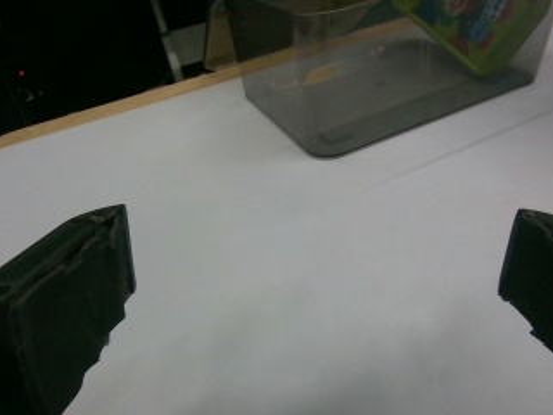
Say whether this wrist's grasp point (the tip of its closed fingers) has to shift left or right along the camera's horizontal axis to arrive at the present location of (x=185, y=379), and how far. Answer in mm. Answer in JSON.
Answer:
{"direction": "left", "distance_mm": 50}

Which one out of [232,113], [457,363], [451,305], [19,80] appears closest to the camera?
[457,363]

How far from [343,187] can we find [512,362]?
5.28 inches

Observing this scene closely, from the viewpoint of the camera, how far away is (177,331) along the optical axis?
0.181 meters

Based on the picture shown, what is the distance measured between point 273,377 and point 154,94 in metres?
0.400

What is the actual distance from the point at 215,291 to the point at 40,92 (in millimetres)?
1728

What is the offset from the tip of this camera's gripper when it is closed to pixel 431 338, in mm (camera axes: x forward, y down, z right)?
(45, 48, 55)

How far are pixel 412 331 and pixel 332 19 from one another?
0.172 metres

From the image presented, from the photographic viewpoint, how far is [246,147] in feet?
0.991

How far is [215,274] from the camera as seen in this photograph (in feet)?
0.672

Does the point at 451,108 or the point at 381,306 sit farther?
the point at 451,108

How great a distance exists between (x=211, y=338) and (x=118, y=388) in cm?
4.4

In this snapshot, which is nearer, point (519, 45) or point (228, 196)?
point (228, 196)

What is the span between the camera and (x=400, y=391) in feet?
0.473

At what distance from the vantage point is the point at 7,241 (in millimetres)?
255

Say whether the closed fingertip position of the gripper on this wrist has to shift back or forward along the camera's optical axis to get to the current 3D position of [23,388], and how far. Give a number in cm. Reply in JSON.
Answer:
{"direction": "back", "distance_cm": 5.6}

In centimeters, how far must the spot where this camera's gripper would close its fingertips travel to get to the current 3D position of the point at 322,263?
9.0

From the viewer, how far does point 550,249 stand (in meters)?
0.072

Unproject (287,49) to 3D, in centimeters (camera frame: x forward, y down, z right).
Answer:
(24.3, -10.3, 0.7)

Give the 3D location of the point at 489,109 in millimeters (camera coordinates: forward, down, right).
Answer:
(295, -78, 170)

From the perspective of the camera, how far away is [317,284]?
0.189 metres

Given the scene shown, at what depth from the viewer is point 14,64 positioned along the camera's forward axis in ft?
4.851

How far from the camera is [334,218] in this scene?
22.4 centimetres

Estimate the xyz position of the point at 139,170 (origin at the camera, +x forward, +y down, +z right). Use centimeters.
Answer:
(30.0, -3.0, -10.9)

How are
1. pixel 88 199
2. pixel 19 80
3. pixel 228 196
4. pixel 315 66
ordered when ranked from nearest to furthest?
pixel 315 66
pixel 228 196
pixel 88 199
pixel 19 80

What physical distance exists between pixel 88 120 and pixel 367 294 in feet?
1.249

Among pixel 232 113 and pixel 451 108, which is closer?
pixel 451 108
